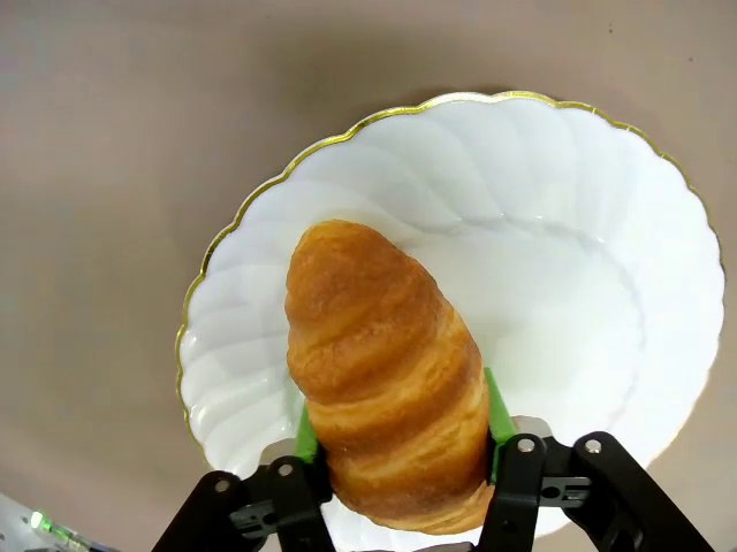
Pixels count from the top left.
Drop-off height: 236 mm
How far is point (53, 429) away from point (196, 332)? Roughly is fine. 0.14m
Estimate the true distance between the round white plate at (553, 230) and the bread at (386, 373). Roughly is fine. 0.07m
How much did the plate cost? Can't tell from the photo.
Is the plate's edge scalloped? Yes, it is.
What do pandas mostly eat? Bamboo.
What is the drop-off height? The drop-off height is 236 mm.
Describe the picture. A robot gripper with green-lined fingers holds a golden-brown pastry over a white, gold-rimmed plate on a plain beige surface.
